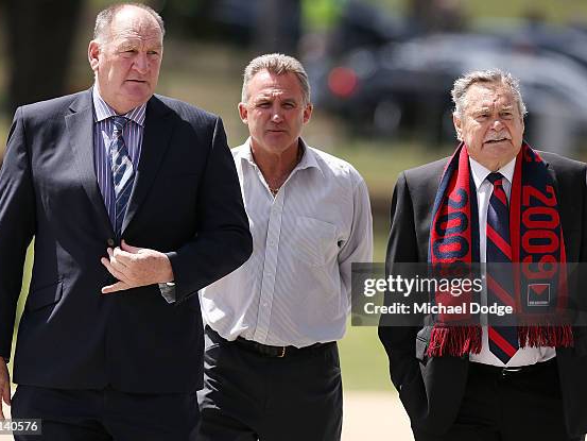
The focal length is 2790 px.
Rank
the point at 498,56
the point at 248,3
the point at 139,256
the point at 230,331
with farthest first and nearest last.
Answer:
the point at 248,3 → the point at 498,56 → the point at 230,331 → the point at 139,256

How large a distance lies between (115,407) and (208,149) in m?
0.96

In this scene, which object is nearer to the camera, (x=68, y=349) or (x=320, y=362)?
(x=68, y=349)

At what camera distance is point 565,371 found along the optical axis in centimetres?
936

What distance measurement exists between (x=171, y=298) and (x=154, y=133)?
2.07ft

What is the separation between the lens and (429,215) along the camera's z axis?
32.1 ft

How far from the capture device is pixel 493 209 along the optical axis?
9.63m

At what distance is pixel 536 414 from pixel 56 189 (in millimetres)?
1807

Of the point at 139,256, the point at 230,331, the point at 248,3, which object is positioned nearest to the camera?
the point at 139,256

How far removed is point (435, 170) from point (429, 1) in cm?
6128

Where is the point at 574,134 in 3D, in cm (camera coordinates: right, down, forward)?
(504, -154, 5006)

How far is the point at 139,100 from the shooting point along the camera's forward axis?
9172 millimetres

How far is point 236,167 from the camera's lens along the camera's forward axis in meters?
10.4

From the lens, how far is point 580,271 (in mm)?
9711

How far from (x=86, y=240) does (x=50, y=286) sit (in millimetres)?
224

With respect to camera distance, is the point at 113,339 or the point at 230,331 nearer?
the point at 113,339

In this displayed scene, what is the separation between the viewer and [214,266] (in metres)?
9.12

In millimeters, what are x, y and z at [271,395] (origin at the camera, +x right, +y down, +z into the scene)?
(-86, 672, 10727)

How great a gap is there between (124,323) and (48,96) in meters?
33.7

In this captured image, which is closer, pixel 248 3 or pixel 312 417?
pixel 312 417

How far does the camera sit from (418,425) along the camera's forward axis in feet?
31.9

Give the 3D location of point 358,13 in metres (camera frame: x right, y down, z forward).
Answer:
(1.60, -5.10, 68.88)

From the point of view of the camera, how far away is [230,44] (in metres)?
72.5
